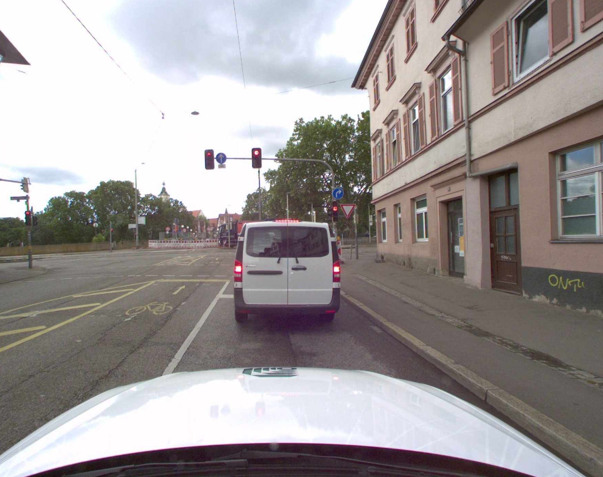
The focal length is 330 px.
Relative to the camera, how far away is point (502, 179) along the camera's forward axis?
9.18 m

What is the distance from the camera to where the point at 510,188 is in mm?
8888

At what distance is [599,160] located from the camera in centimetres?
666

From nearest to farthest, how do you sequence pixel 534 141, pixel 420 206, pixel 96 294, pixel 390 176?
pixel 534 141
pixel 96 294
pixel 420 206
pixel 390 176

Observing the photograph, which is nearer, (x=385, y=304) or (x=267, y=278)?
(x=267, y=278)

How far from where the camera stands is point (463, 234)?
34.7ft

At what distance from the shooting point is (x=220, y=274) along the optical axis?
1331 cm

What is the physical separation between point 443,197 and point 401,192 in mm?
4053

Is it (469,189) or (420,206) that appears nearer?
(469,189)

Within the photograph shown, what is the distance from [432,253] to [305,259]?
8.39m

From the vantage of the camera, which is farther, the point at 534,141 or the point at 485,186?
the point at 485,186

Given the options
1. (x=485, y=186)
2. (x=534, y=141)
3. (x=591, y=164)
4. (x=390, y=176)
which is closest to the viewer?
(x=591, y=164)

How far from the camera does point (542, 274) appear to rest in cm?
769

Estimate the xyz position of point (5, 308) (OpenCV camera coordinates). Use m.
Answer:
(-6.88, 1.60, 6.97)

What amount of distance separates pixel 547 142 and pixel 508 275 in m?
3.26

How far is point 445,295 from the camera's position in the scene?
28.7 feet

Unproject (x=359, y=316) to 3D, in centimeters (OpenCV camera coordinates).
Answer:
(111, 155, 685)

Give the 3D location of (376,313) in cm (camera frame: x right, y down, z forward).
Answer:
(140, 143, 662)

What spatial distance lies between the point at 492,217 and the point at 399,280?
3.30 meters

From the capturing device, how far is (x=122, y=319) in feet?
19.9

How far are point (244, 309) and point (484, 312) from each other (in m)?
4.70

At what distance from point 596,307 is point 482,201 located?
3.82 m

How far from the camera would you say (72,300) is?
25.7 ft
